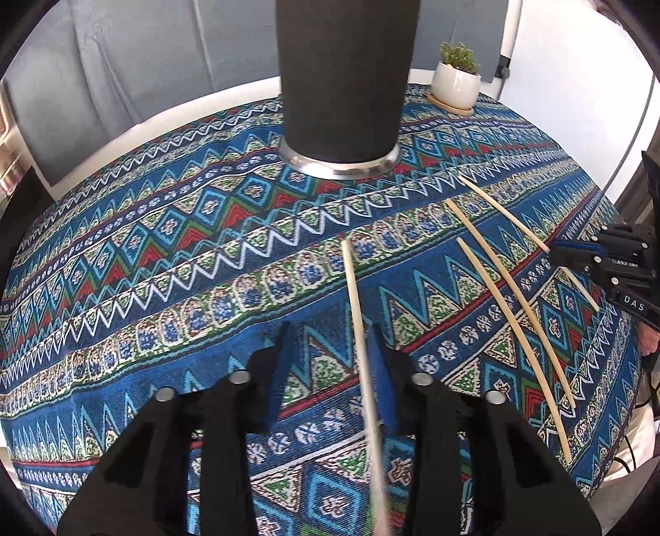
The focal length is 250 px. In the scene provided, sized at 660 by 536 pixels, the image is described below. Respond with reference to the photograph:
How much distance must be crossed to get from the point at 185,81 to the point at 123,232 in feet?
1.003

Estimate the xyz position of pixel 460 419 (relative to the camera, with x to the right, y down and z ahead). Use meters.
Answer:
(0.041, 0.047, 0.062)

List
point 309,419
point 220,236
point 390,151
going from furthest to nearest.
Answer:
point 390,151, point 220,236, point 309,419

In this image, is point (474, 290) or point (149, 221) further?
point (149, 221)

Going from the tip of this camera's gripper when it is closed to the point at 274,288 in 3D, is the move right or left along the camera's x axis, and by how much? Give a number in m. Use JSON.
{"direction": "left", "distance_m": 0.031}

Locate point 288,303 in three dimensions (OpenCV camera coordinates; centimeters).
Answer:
(-2.2, 1.9, 13.9)

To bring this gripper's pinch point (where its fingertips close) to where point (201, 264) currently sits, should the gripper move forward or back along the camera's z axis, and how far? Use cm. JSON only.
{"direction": "forward", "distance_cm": 2.0}

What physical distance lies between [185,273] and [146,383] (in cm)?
7.6

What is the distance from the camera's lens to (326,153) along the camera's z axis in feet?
0.610

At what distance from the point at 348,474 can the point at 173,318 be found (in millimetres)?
128

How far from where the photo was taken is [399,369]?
0.083m

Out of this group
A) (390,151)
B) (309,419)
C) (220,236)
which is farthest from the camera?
(390,151)

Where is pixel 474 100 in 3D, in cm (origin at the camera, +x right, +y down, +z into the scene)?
(23.3, -26.9, 29.0)

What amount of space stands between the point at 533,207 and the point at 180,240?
328 millimetres

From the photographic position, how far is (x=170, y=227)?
16.9 centimetres

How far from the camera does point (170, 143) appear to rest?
24.0 centimetres

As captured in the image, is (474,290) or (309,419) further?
(474,290)

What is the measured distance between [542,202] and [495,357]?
0.208 m

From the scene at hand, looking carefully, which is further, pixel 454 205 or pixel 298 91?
pixel 454 205

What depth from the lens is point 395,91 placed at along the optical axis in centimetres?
15.1

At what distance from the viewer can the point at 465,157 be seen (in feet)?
0.752

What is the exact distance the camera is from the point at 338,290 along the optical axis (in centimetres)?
14.4

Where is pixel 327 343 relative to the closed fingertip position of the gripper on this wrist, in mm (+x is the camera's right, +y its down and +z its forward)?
(0, 4, -3)

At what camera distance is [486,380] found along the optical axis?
0.375ft

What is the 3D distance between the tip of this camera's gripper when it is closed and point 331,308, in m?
0.015

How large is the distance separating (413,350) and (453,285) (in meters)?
0.051

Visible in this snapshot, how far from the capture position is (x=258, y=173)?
200 millimetres
